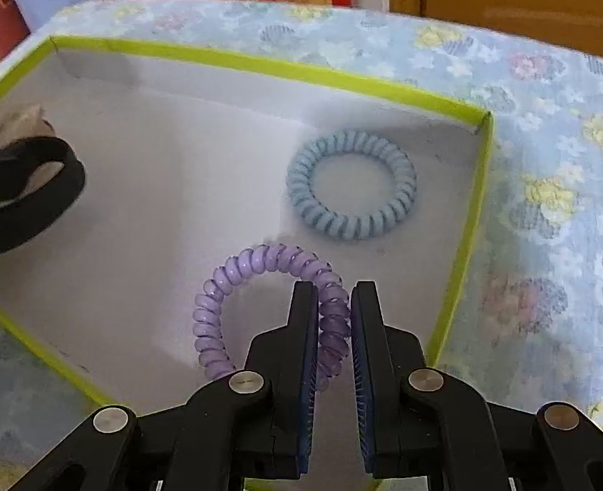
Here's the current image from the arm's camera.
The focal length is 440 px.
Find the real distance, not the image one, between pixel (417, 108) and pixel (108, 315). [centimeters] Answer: approximately 15.1 centimeters
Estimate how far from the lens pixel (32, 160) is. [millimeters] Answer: approximately 155 millimeters
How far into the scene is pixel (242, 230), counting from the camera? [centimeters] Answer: approximately 17.4 centimeters
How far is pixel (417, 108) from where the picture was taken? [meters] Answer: approximately 0.174 meters
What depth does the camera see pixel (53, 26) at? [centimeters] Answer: approximately 32.1 centimeters
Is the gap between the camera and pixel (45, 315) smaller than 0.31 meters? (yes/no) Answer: yes
